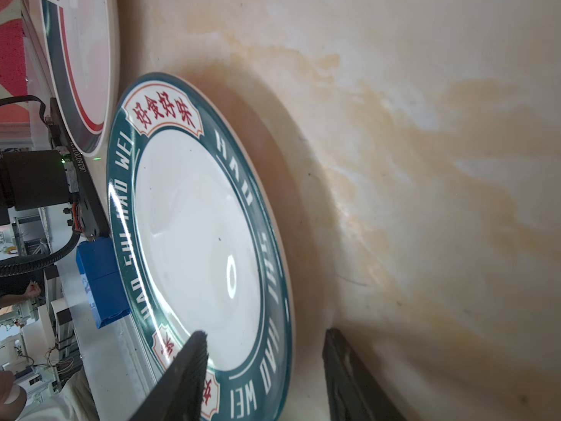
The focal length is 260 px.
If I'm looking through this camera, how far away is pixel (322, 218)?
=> ~92 mm.
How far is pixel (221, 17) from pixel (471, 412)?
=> ~150 mm.
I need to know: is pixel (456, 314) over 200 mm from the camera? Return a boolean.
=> False
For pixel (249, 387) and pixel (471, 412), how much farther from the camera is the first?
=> ~50 mm.
